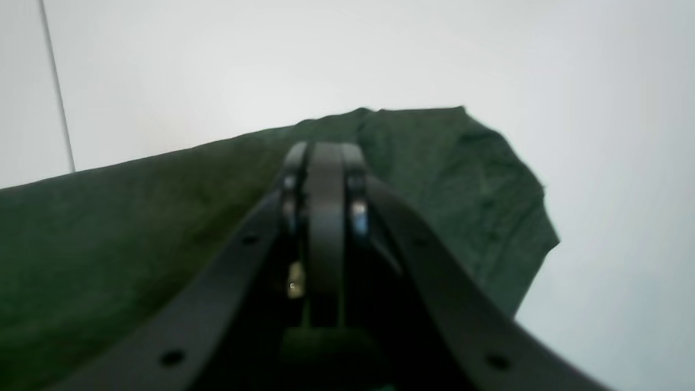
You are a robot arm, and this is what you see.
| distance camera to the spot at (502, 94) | 0.210 meters. |
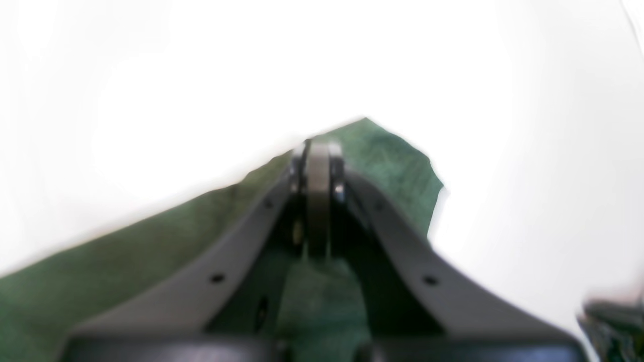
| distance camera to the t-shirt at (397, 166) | 0.175 meters. |
